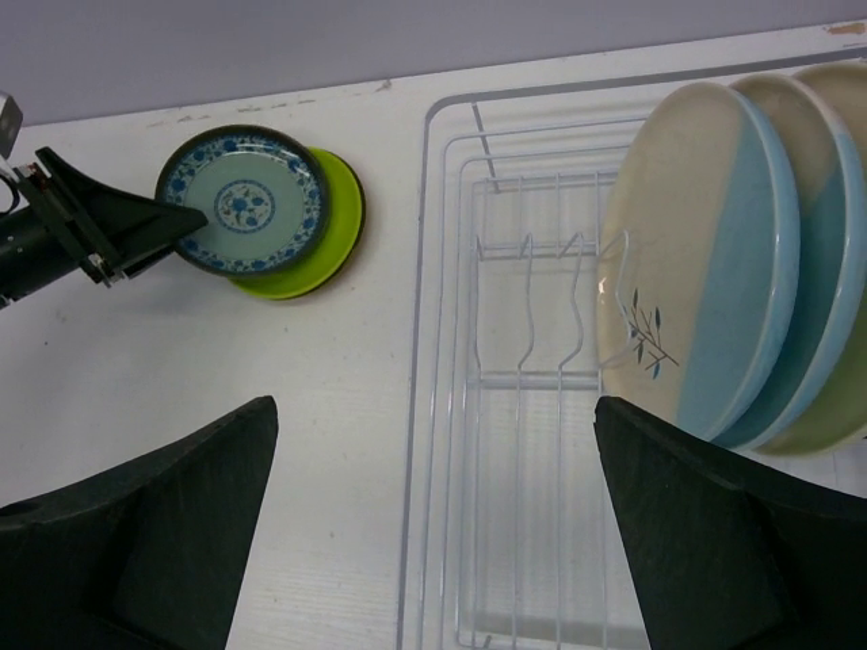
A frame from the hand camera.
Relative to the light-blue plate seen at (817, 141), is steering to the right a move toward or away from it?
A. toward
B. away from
A. toward
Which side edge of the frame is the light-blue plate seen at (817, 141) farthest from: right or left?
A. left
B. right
A. left
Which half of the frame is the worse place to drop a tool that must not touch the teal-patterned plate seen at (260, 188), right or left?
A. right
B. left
B. left
